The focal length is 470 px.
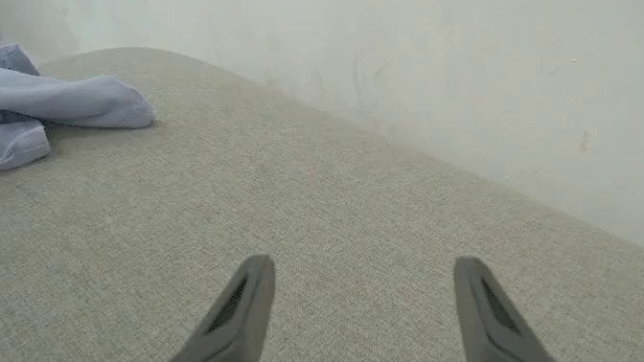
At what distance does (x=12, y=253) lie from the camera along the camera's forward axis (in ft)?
0.815

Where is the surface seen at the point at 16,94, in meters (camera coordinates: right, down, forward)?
(-0.206, -0.058, 0.337)

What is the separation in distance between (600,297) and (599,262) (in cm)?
3.4

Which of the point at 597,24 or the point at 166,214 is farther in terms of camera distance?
the point at 597,24

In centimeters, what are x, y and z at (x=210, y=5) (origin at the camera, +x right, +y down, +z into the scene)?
(-15.7, -24.7, 69.6)

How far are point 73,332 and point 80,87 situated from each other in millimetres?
203

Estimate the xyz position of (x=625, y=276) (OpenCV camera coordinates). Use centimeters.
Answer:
(16.9, 5.3, 24.7)

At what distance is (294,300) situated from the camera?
0.720 feet

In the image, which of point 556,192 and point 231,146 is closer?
point 231,146

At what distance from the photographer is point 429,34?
459mm

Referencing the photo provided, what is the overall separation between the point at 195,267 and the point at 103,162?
5.15 inches

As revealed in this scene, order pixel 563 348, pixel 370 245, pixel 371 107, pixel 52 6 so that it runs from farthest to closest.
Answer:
1. pixel 52 6
2. pixel 371 107
3. pixel 370 245
4. pixel 563 348

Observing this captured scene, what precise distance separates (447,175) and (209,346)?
281 millimetres

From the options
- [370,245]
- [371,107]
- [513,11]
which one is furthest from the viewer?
[371,107]

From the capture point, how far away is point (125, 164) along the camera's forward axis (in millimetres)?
322

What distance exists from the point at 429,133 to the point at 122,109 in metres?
0.301

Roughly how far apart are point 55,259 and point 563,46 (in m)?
0.382

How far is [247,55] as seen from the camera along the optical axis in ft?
2.243

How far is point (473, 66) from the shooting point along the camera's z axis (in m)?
0.439

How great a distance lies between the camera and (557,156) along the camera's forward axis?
0.414 metres

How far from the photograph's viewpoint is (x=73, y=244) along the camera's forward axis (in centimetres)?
25.2

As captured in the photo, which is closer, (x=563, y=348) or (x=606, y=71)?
(x=563, y=348)

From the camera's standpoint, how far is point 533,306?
0.220 metres
